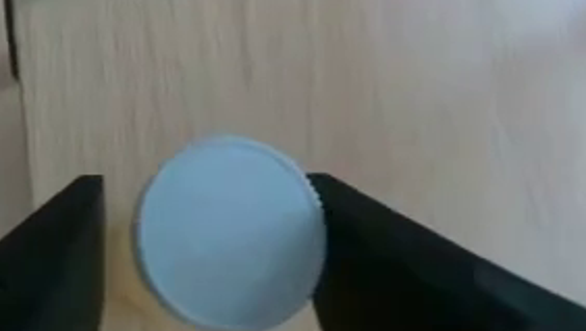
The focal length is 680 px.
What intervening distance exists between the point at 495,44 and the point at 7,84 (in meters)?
0.140

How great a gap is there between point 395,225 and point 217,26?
9.3cm

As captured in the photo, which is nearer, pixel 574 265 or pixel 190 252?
pixel 190 252

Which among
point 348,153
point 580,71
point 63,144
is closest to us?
point 63,144

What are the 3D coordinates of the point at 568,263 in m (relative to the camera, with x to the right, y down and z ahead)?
(0.066, 0.023, 0.183)

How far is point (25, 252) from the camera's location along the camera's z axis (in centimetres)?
7.2

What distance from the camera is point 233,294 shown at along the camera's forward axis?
8.9cm

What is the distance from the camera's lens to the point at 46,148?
5.70 inches

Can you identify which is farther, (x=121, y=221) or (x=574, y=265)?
(x=574, y=265)

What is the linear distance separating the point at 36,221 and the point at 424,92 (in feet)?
0.401

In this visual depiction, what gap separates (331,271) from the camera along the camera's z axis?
0.314 ft

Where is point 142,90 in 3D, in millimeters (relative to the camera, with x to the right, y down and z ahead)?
(-36, -18, 155)

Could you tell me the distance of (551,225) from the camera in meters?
0.184

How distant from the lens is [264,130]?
0.537 ft

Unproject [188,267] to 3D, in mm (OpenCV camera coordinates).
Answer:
(-14, 13, 88)

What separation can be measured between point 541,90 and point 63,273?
156 mm

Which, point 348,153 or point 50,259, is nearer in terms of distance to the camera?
point 50,259

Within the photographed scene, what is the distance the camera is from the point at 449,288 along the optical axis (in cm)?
7.3

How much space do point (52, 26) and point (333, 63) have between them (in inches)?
2.80

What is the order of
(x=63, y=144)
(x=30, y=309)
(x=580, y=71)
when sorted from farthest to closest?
(x=580, y=71), (x=63, y=144), (x=30, y=309)

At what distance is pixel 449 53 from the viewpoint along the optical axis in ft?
0.612

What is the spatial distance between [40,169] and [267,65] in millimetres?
61

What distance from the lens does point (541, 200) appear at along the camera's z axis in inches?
7.28
